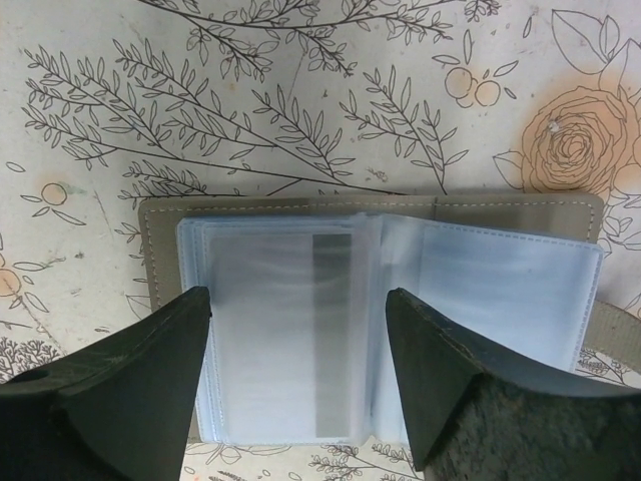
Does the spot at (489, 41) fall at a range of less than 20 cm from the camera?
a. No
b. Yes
b
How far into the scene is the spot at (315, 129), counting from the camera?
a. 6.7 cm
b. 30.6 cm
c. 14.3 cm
c
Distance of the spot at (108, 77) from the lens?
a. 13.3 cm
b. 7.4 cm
a
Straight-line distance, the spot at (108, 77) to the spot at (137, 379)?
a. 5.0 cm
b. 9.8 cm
b
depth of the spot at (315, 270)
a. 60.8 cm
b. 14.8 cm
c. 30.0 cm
b
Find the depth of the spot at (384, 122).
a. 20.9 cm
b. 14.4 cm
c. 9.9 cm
b
